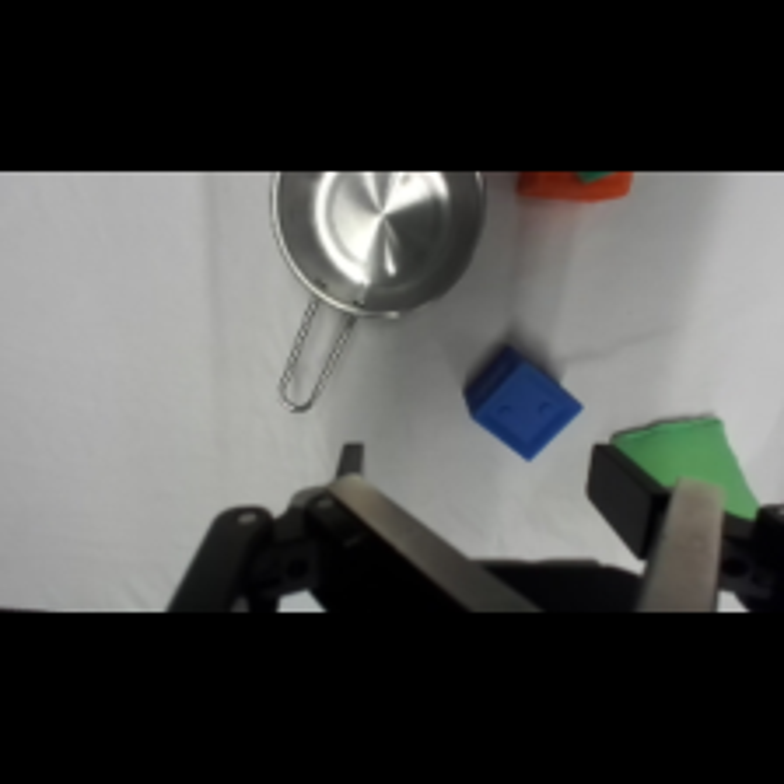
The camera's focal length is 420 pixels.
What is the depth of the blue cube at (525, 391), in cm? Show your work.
True span ≈ 5.5 cm
Edge pixels: (489, 428), (546, 371)
Span in the image = √((546 - 489)² + (428 - 371)²) = 81 px
Distance from the camera = focal length × true span / span in the image = 420 × 5.5 / 81 = 28.5 cm
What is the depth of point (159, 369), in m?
0.349
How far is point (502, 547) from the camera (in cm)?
38.9
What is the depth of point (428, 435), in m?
0.358
